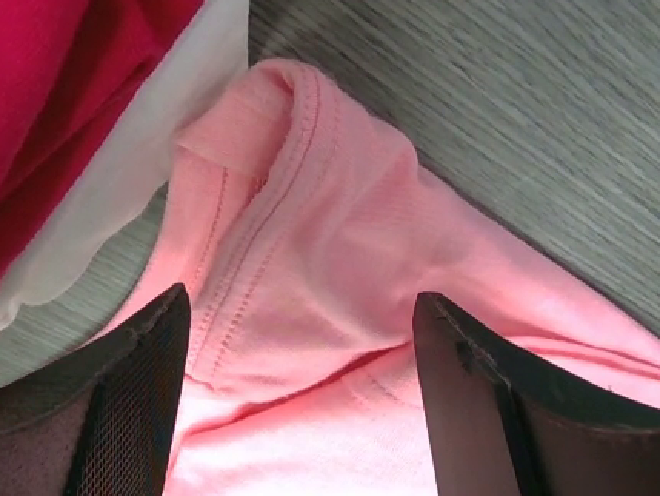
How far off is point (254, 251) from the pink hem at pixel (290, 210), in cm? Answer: approximately 1.4 cm
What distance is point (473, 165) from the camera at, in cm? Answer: approximately 15.6 cm
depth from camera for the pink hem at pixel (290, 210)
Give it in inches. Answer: approximately 5.4 in
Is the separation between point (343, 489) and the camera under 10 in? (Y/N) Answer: Y
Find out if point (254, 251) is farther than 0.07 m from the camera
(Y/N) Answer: Y
